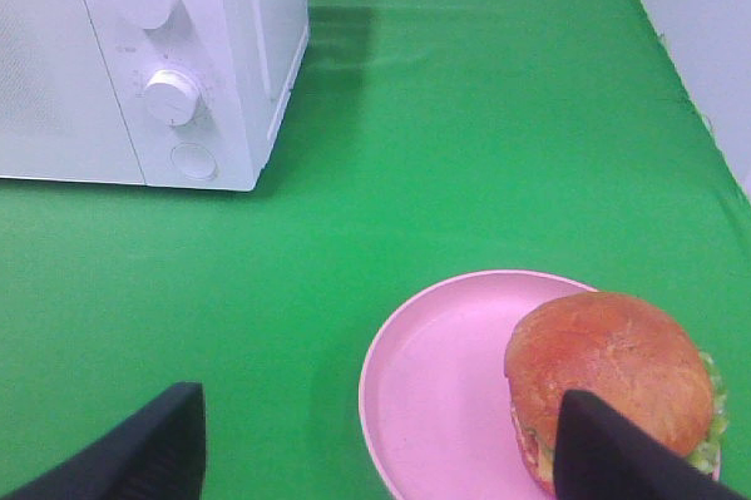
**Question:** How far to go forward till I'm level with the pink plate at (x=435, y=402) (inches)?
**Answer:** 9.6 inches

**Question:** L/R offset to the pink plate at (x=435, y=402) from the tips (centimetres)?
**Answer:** right 3.6 centimetres

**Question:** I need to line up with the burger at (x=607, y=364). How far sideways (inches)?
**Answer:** right 4.3 inches

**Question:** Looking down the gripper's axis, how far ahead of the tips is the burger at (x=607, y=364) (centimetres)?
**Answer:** 16.0 centimetres

